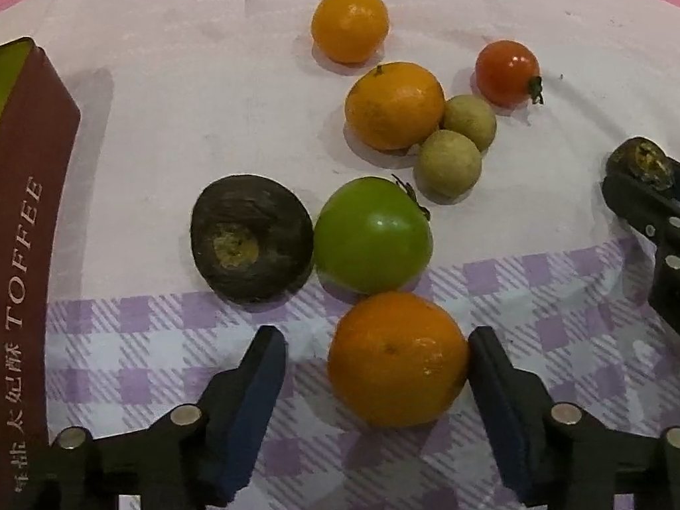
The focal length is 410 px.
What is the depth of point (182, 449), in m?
0.066
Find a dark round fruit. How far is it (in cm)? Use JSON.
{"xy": [252, 230], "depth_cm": 12.1}
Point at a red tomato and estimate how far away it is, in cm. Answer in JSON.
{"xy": [506, 68], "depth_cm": 16.7}
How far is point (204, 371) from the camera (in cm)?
12.4
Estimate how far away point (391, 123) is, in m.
0.145
